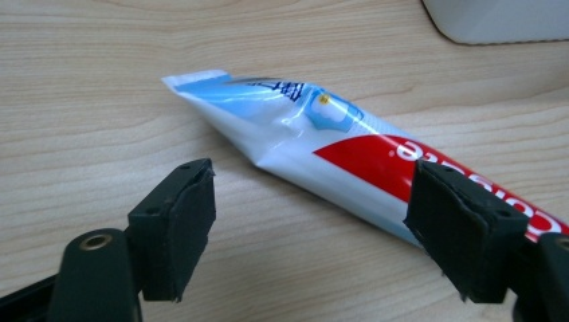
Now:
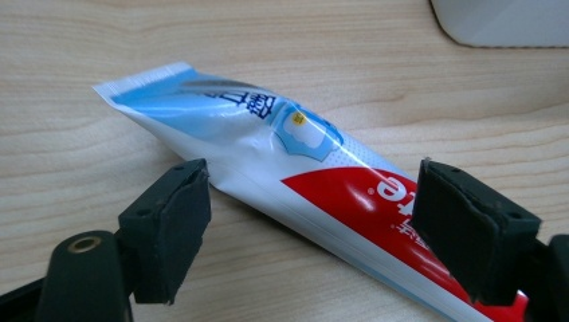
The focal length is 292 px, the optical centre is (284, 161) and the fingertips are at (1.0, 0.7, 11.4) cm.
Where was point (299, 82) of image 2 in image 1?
[319, 81]
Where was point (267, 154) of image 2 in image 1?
[299, 131]
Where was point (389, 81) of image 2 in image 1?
[398, 76]
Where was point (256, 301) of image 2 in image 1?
[296, 263]
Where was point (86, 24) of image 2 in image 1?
[141, 46]
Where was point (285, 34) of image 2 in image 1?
[303, 44]
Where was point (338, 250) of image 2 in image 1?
[365, 210]
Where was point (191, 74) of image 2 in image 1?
[228, 78]
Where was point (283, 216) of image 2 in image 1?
[318, 185]
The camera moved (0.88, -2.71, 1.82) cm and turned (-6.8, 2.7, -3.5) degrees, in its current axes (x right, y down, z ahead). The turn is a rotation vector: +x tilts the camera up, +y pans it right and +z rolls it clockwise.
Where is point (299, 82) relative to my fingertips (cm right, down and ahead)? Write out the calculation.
Same point in image 1: (319, 81)
Lens distortion: small
Without the rotation = (319, 81) rotated by (6.8, -2.7, 3.5) degrees = (312, 45)
Disparity in y = 45 - 82 = -37 px
Pixels from centre = 45 - 161 = -116 px
Depth = (focal length * move down - pixels from centre * move ahead) / disparity = (292 * (-2.71) - (-116) * 1.82) / (-37) = (-791.32 - (-211.12)) / (-37) = -580.2 / (-37) = 15.7 cm
Right of the camera = (x - centre x) * depth / focal length = (299 - 284) * 15.7 / 292 = 0.8 cm
Down from the camera = (y - centre y) * depth / focal length = (82 - 161) * 15.7 / 292 = -4.2 cm
From the fingertips = (right, down, depth) - fingertips = (0.8, -4.2, 15.7) - (1.0, 0.7, 11.4) = (-0.2, -4.9, 4.3) cm
Would the fingertips close on that exact spot? no
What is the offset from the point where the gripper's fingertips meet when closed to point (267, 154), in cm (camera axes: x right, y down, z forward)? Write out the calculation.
Same point in image 1: (299, 131)
Lens distortion: small
Without the rotation = (299, 131) rotated by (6.8, -2.7, 3.5) degrees = (288, 96)
Disparity in y = 96 - 154 = -58 px
Pixels from centre = 96 - 161 = -65 px
Depth = (focal length * move down - pixels from centre * move ahead) / disparity = (292 * (-2.71) - (-65) * 1.82) / (-58) = (-791.32 - (-118.3)) / (-58) = -673.02 / (-58) = 11.6 cm
Right of the camera = (x - centre x) * depth / focal length = (267 - 284) * 11.6 / 292 = -0.7 cm
Down from the camera = (y - centre y) * depth / focal length = (154 - 161) * 11.6 / 292 = -0.3 cm
From the fingertips = (right, down, depth) - fingertips = (-0.7, -0.3, 11.6) - (1.0, 0.7, 11.4) = (-1.7, -1.0, 0.2) cm
Would the fingertips close on that exact spot? maybe
